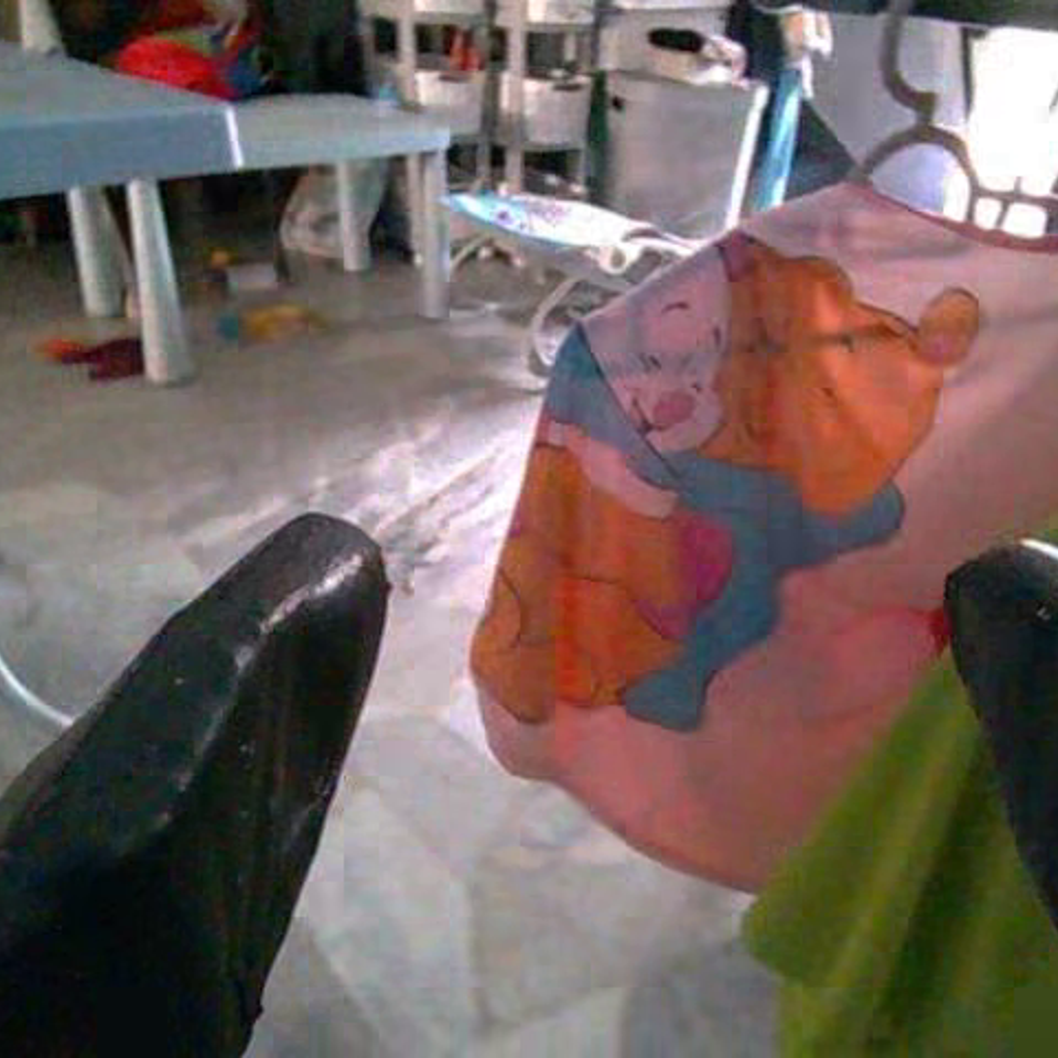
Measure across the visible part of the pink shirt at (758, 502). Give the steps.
True size: about 43.7 cm
Endpoints: (522, 774), (994, 232)
Size in the image = sqrt((994 - 522)^2 + (774 - 232)^2) = 719 px
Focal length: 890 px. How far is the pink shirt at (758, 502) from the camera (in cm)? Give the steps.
Distance = focal length * true size / size in the image = 890 * 43.7 / 719 = 54.1 cm
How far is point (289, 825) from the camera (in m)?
0.07
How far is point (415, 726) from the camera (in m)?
1.11
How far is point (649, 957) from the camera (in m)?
0.87
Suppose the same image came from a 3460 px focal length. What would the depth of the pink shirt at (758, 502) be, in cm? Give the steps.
Distance = focal length * true size / size in the image = 3460 * 43.7 / 719 = 210.3 cm
